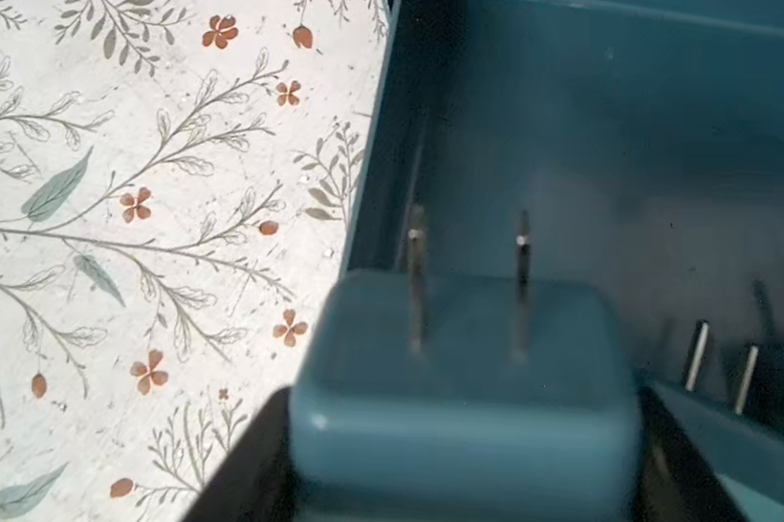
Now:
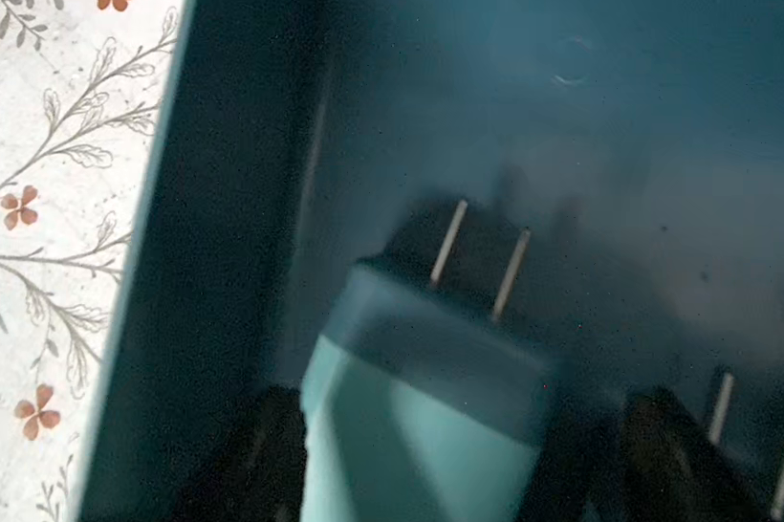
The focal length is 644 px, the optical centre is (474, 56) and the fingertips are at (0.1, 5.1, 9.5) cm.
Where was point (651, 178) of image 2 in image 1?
[658, 196]
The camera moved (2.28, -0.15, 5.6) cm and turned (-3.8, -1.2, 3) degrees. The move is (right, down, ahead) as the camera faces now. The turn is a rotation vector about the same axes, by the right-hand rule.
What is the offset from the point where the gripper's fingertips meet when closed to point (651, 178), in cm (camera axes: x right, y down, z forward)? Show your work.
In image 1: (658, 196)
Lens distortion: small, but non-square pixels can throw off triangulation
Depth by eye ≈ 13.5 cm
Right of the camera ≈ 3.7 cm
Down from the camera ≈ 2.4 cm
From the fingertips = (right, down, depth) - fingertips = (3.7, 2.4, 13.5) - (0.1, 5.1, 9.5) = (3.6, -2.7, 4.0) cm
Is that point where the fingertips would close? no
